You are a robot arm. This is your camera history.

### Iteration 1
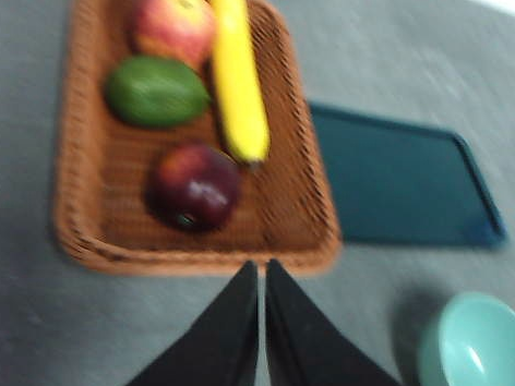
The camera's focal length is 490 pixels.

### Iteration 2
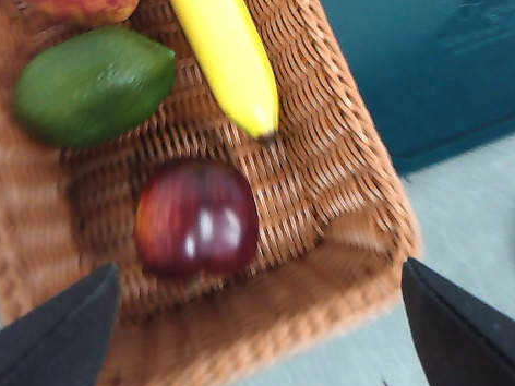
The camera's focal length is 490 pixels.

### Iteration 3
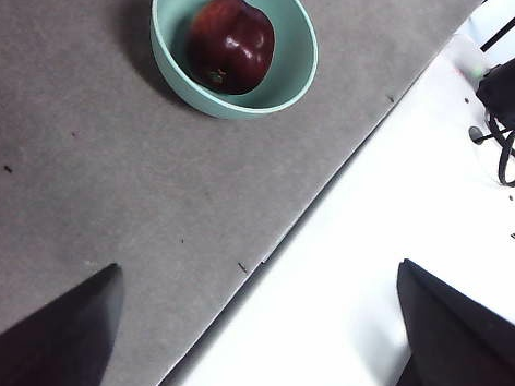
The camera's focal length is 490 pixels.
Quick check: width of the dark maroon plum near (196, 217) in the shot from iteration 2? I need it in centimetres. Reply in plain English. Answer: Probably around 6.0 cm.
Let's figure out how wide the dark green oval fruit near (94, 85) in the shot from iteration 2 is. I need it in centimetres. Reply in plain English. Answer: roughly 5.5 cm
